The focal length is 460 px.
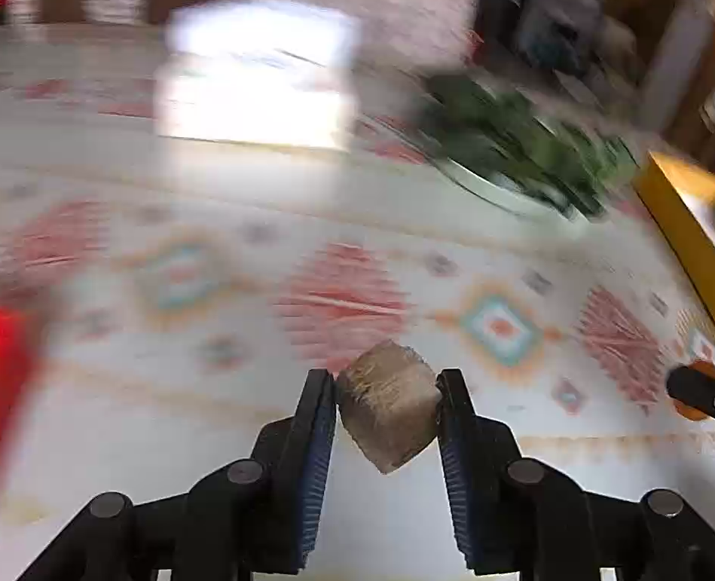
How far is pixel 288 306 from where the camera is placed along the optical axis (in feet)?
0.797

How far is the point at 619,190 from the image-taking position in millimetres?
426

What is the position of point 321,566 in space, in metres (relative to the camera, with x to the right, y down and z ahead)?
(-0.015, 0.107, 0.157)

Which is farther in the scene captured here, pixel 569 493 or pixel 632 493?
pixel 632 493

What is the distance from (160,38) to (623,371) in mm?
600

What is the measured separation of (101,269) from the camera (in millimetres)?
232

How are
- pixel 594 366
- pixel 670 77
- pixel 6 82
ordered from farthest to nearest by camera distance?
pixel 670 77, pixel 6 82, pixel 594 366

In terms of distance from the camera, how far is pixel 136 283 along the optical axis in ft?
0.758

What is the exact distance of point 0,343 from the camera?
151 mm

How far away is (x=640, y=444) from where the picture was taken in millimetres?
216

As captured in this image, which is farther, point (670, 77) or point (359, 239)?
point (670, 77)

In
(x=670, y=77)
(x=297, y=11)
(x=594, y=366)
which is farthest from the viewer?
(x=670, y=77)

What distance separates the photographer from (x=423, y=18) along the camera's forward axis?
0.732 meters

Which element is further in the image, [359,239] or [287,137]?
[287,137]

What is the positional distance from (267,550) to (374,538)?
0.120m

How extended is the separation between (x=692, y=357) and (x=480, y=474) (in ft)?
0.965

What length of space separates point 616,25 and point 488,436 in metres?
3.954

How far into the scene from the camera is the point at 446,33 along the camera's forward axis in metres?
0.753

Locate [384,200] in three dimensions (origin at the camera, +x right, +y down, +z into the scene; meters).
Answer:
(0.019, -0.063, 0.324)

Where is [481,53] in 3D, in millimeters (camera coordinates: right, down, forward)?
(839, -1625, 2814)

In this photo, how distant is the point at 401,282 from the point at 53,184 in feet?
0.824

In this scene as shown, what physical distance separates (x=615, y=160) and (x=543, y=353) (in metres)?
0.207

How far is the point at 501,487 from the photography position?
75 millimetres
